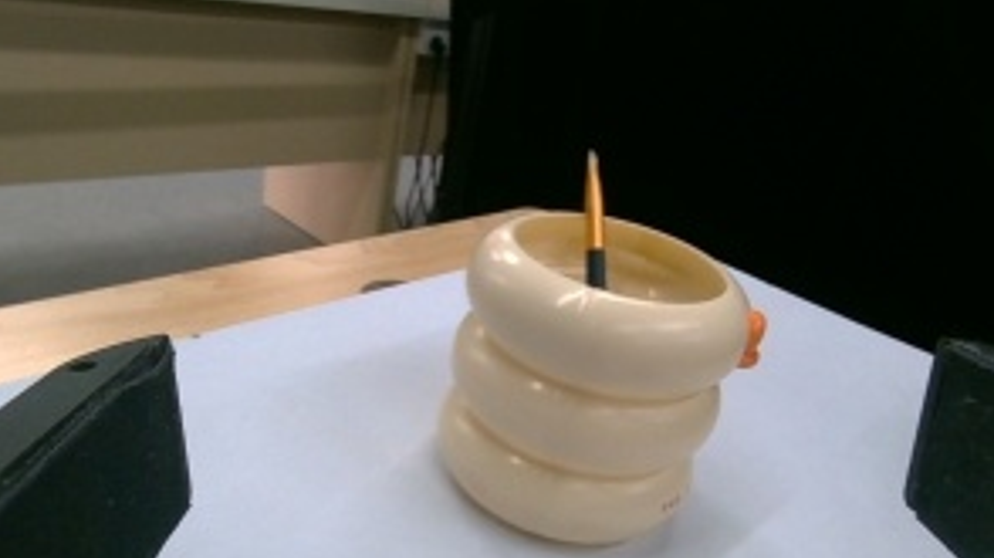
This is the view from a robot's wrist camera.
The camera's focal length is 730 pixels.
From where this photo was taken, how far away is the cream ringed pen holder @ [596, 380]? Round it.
23 centimetres from the camera.
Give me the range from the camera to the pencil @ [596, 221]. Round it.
29 centimetres from the camera.
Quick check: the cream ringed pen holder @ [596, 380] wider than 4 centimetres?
yes
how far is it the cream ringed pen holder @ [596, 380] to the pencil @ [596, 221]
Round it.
Roughly 8 centimetres.
